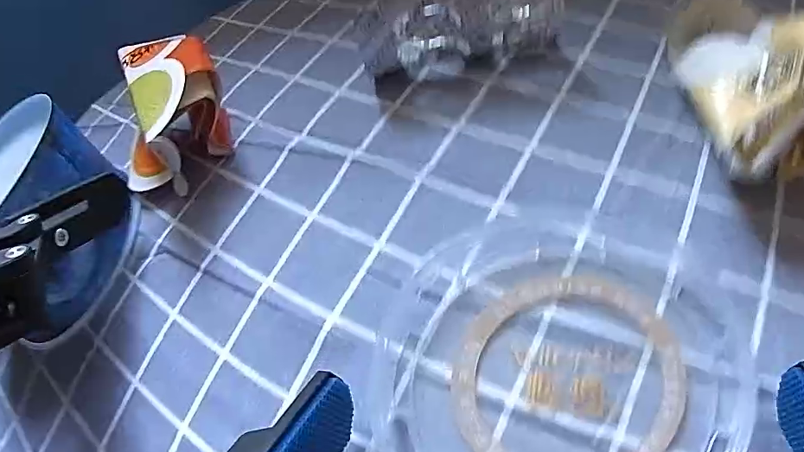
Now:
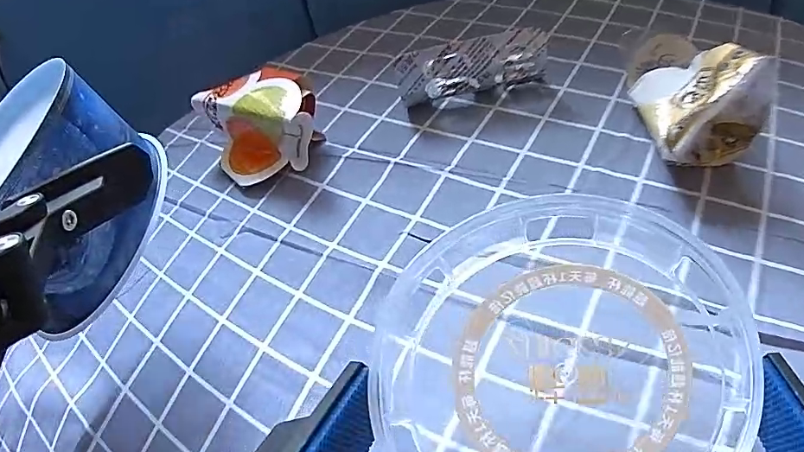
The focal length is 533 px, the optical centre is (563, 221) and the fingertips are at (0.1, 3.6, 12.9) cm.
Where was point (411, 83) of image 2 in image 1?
[379, 45]
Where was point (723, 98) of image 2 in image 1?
out of view
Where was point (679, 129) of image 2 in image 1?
[757, 135]
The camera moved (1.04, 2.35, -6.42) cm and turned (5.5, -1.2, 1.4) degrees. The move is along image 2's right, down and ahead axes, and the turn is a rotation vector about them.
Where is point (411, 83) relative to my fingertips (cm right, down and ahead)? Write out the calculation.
Match in image 1: (379, 45)
Lens distortion: too large to triangulate
Depth by eye ≈ 23.9 cm
Right of the camera ≈ -7.2 cm
Down from the camera ≈ -6.5 cm
From the fingertips = (right, down, depth) − fingertips = (-7.2, -6.5, 23.9) − (0.1, 3.6, 12.9) = (-7.3, -10.1, 11.0) cm
Is that point where the fingertips would close? no
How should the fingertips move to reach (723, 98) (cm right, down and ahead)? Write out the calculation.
Match in image 1: out of view, so can't triangulate
Depth by eye ≈ 19.1 cm
Right of the camera ≈ 6.0 cm
Down from the camera ≈ -4.6 cm
From the fingertips = (right, down, depth) − fingertips = (6.0, -4.6, 19.1) − (0.1, 3.6, 12.9) = (5.9, -8.2, 6.2) cm
Is that point where the fingertips would close? no
